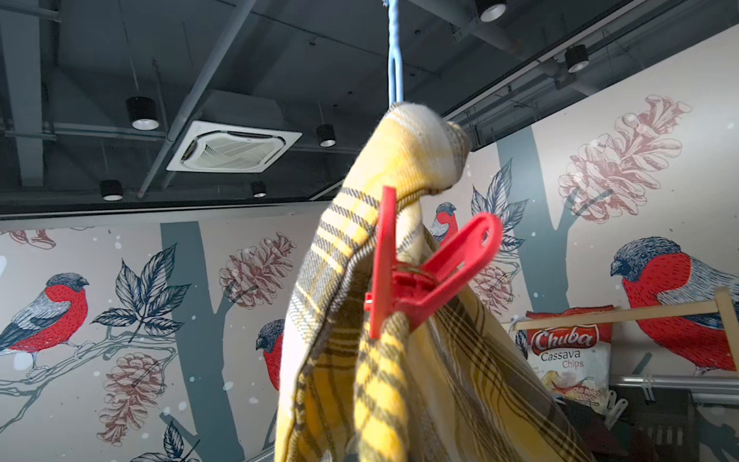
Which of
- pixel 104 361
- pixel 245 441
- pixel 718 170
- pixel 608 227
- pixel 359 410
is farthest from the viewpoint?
pixel 245 441

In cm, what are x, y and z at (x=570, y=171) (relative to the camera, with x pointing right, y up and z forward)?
(41.8, 11.3, 73.7)

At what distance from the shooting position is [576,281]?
2.448 feet

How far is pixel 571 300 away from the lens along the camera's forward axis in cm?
75.6

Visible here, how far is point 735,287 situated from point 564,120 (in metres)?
0.402

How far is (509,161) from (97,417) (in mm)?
1005

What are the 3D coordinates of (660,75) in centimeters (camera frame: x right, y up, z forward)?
(50.3, 24.8, 61.8)

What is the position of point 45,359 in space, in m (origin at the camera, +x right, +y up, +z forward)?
(-0.613, -0.229, 0.693)

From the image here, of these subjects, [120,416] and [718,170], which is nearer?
[718,170]

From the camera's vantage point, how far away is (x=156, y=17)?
2.709 m

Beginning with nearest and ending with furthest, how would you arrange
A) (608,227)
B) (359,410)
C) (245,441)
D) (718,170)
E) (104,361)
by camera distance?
(359,410), (718,170), (608,227), (104,361), (245,441)

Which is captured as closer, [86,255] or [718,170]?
[718,170]

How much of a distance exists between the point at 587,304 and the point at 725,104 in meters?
0.387

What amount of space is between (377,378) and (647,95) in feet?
2.578

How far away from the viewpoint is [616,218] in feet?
2.242

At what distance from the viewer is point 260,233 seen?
102.9 centimetres

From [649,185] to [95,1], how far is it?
3190 mm

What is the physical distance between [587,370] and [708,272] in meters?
0.256

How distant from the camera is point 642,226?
0.654 m

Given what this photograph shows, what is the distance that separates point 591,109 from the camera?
0.702 m

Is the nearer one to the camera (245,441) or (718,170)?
(718,170)

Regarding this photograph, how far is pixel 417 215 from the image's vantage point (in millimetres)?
105

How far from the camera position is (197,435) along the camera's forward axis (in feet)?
2.658
